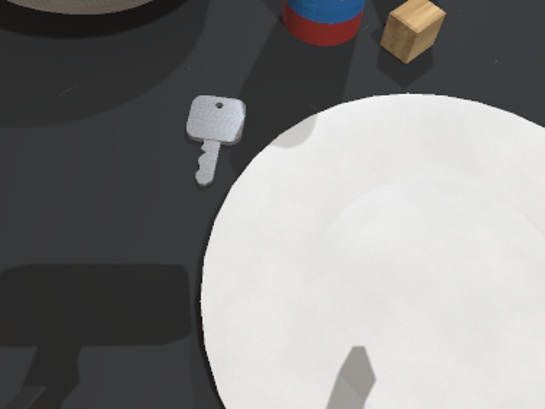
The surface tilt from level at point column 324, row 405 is 19°.
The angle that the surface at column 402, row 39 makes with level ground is 90°.
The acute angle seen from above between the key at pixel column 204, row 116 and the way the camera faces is 4°.
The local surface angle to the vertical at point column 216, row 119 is 90°.
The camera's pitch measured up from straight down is 31°.
